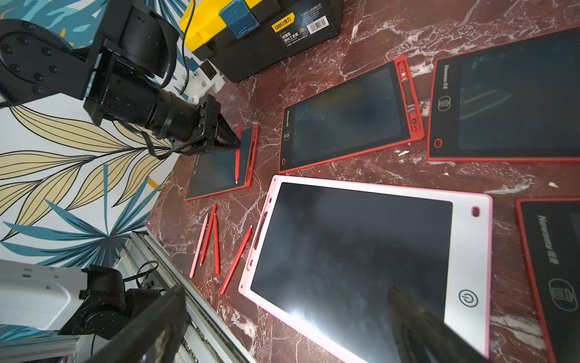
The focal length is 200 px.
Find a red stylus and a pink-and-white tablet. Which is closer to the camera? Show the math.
Red stylus: pixel (248, 233), depth ≈ 35.6 cm
Pink-and-white tablet: pixel (345, 238), depth ≈ 26.1 cm
Depths: 26.1 < 35.6
Answer: pink-and-white tablet
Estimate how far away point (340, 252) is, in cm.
25.8
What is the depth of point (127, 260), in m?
0.570
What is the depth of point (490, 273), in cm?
18.0
